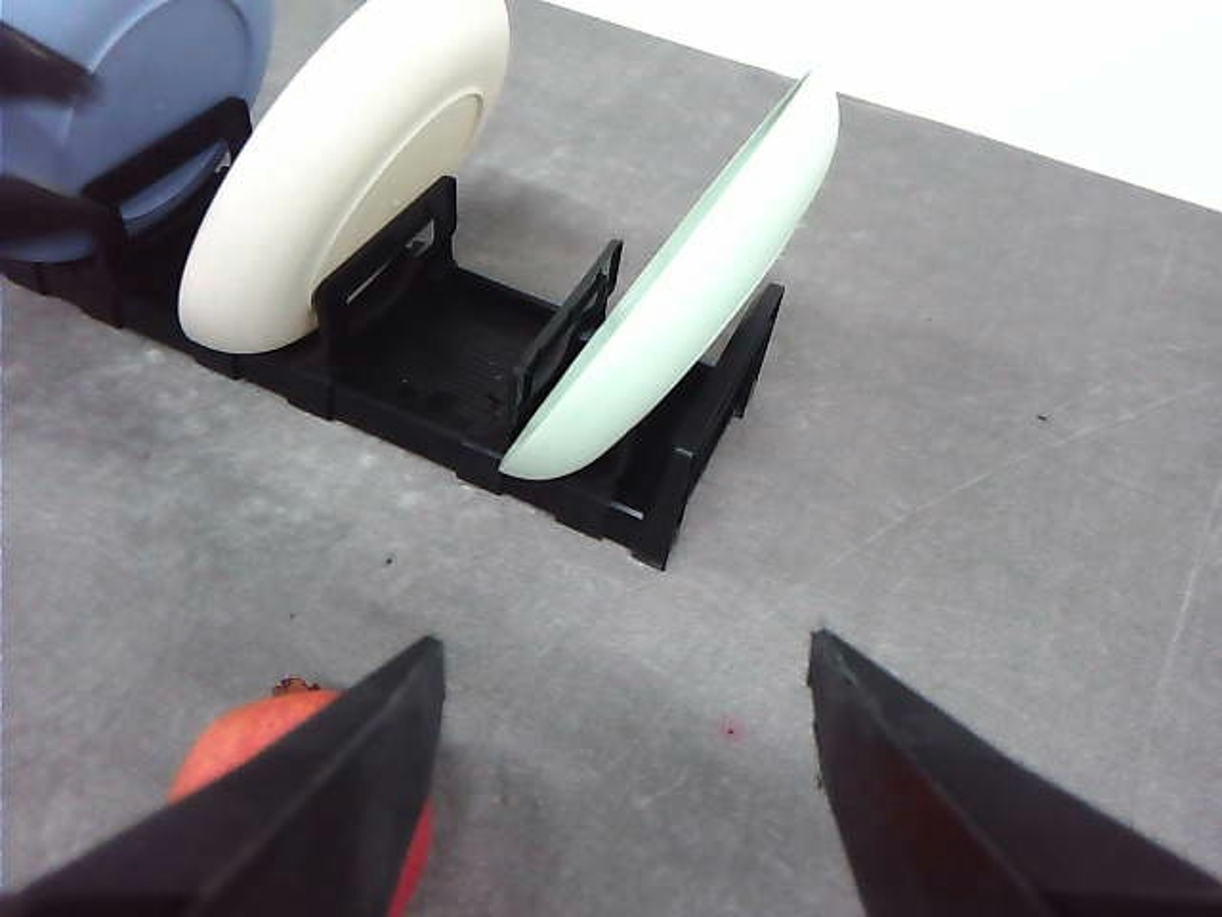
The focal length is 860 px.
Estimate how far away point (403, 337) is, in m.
0.45
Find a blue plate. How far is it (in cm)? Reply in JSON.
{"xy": [163, 58], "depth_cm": 38.1}
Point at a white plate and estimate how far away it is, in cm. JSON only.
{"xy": [697, 281], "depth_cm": 26.4}
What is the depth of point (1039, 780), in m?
0.09
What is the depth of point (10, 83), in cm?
32.1
